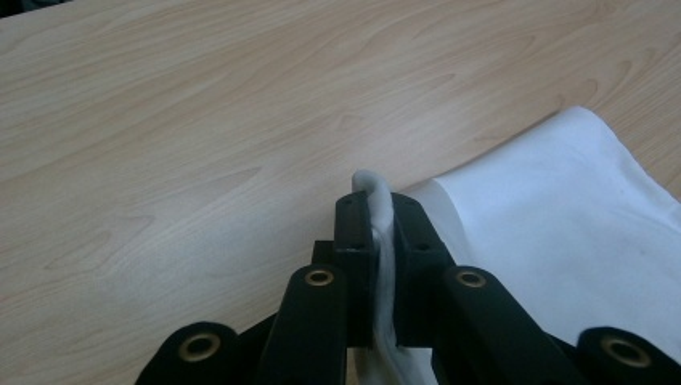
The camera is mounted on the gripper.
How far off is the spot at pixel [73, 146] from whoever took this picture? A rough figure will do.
23cm
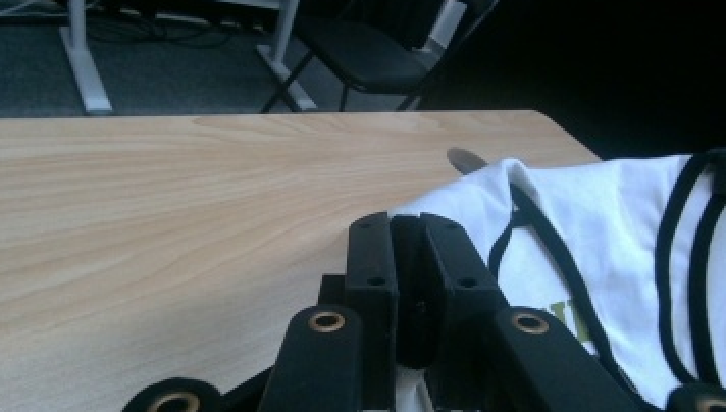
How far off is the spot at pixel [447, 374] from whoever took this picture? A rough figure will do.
8cm
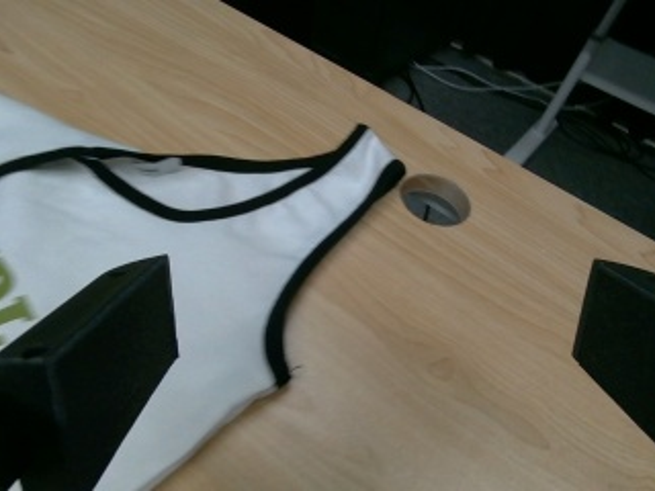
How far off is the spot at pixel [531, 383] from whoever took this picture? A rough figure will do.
22cm
